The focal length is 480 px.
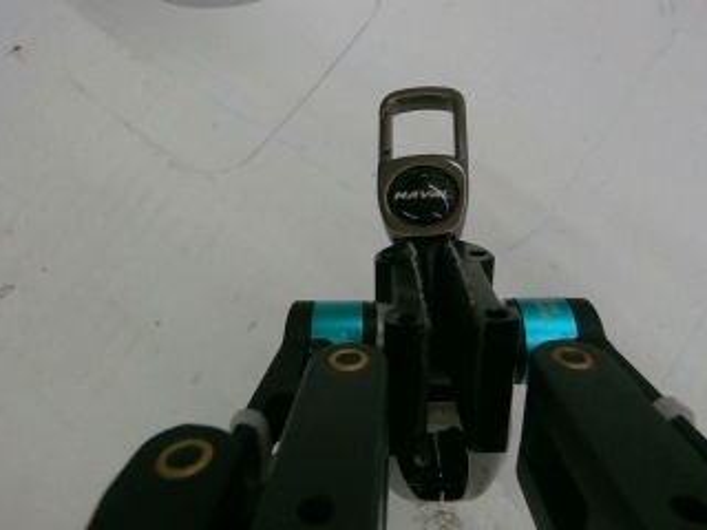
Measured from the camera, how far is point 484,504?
17.5 centimetres

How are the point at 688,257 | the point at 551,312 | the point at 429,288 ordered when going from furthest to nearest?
the point at 688,257 > the point at 429,288 > the point at 551,312

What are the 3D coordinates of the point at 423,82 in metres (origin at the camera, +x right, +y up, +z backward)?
(0.034, 0.088, -0.231)

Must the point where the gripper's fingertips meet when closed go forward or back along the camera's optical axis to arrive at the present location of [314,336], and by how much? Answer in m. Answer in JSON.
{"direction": "back", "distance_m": 0.021}

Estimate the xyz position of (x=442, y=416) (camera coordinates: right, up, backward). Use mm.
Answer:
(19, -32, -99)

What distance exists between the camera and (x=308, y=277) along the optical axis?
0.213 meters

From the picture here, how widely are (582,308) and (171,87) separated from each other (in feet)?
0.784

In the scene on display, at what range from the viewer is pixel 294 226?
0.724 feet

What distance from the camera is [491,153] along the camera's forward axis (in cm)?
21.5

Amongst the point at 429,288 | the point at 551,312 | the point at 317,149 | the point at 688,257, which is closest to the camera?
the point at 551,312

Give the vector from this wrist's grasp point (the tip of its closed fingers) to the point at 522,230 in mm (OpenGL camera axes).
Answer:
(58, 23, -91)

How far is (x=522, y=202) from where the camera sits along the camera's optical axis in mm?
206

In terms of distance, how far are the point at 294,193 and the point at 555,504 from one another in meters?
0.182

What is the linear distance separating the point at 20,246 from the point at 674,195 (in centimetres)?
30.1

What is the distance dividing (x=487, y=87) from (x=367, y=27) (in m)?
0.071

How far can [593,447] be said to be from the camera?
0.054m

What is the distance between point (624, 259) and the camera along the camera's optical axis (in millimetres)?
192

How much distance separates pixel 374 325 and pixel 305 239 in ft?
0.435

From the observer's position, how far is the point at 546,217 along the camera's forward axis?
0.202 metres

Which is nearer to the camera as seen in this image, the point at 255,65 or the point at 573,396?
the point at 573,396

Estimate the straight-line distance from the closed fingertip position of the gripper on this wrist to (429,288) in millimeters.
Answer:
6

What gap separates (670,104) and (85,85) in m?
0.290

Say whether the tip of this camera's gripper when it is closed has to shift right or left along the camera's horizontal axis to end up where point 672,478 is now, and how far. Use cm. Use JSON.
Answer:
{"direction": "right", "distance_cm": 1.9}

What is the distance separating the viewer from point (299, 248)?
21.7 centimetres

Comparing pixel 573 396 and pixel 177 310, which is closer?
pixel 573 396

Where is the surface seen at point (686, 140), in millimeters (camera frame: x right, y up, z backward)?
(145, 55, -201)

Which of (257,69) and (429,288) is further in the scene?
(257,69)
